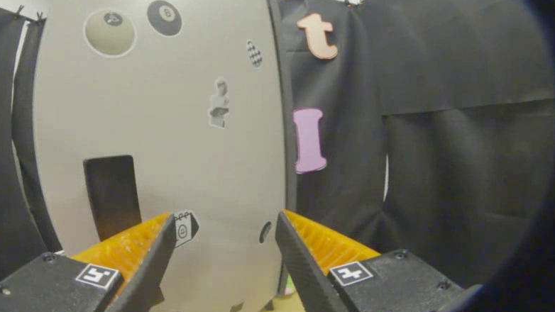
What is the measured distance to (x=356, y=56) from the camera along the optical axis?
106.4cm

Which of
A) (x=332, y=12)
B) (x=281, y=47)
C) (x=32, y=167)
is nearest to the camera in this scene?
(x=281, y=47)

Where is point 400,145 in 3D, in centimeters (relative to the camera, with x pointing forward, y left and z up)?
(104.9, -62.3, 4.3)

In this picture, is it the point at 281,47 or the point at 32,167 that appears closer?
the point at 281,47

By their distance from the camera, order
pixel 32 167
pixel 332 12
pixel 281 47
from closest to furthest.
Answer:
pixel 281 47
pixel 32 167
pixel 332 12

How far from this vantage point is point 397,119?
1041mm

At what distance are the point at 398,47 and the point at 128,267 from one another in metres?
1.230

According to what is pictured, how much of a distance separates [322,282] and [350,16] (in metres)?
1.401

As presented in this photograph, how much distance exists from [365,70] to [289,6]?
21.22 inches

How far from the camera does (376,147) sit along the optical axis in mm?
1133

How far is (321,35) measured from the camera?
1.001 metres

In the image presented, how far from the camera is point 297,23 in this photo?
3.194 ft

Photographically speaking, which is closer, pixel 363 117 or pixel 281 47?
pixel 281 47

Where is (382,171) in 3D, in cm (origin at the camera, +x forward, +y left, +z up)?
(115.9, -56.6, -10.8)

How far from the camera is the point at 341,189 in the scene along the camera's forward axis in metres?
1.120

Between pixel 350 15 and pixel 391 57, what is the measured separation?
374 millimetres

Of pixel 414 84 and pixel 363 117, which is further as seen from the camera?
pixel 363 117

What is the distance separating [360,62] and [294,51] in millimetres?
366

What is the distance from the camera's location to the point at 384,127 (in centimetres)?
113.2

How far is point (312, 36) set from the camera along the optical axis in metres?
0.990

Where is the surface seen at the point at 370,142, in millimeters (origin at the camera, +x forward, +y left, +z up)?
(1121, -476, 67)

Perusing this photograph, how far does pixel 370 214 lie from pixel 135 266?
129.2 centimetres

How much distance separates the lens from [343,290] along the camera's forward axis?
0.074 meters
